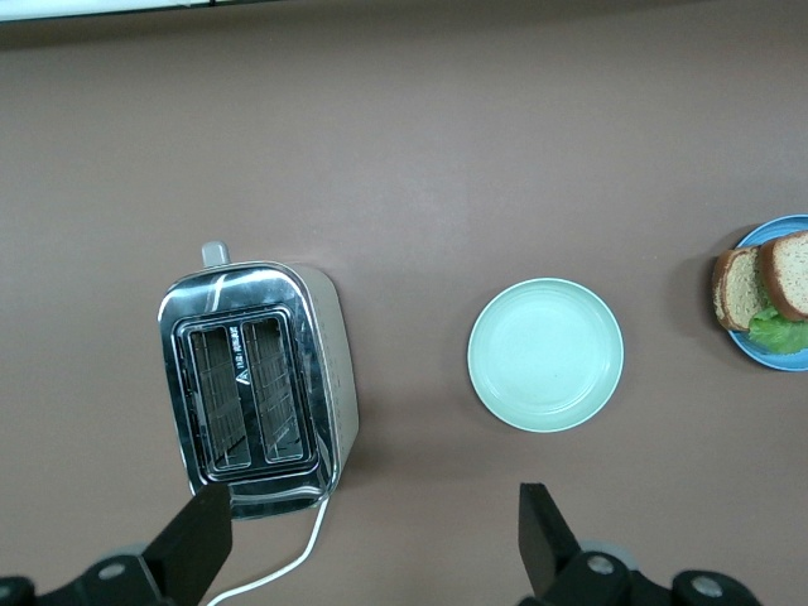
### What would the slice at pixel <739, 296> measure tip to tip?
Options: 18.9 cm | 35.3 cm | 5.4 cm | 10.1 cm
10.1 cm

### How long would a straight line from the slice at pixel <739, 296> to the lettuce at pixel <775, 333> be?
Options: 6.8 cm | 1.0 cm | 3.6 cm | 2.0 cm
6.8 cm

